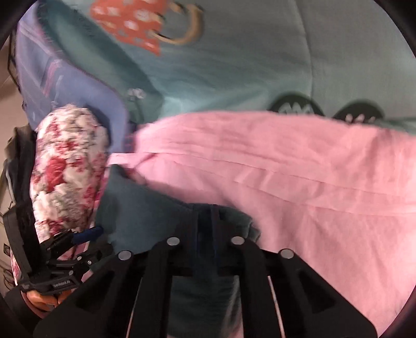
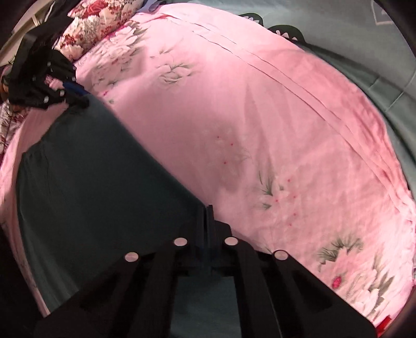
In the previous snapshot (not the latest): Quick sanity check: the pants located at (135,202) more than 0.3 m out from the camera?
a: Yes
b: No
b
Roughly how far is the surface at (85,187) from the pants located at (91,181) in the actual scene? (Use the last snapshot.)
0.011 m
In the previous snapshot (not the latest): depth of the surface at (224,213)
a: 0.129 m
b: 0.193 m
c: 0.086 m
a
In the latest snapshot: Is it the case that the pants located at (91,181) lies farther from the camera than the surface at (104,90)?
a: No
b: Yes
a
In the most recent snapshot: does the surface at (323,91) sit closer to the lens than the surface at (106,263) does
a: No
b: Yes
a
